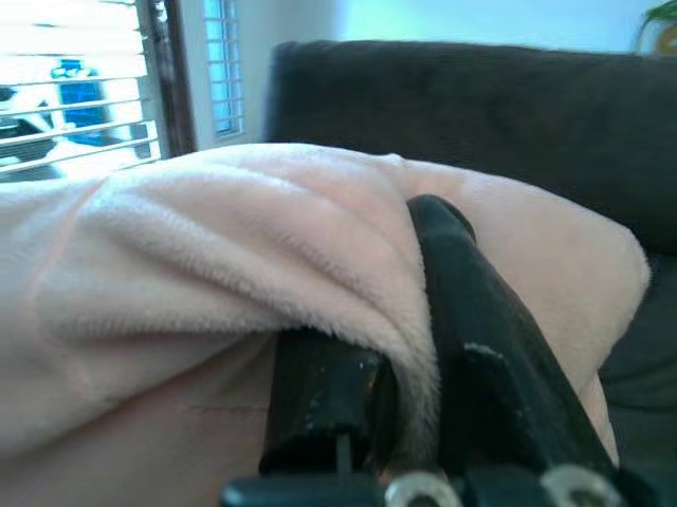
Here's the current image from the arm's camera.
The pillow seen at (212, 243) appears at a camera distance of 5.9 centimetres.
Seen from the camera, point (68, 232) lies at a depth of 7.3 centimetres.
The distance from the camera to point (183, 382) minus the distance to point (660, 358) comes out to -38.8 centimetres.
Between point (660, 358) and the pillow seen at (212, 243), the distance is 56.0 centimetres.
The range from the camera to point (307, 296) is 5.6 centimetres.
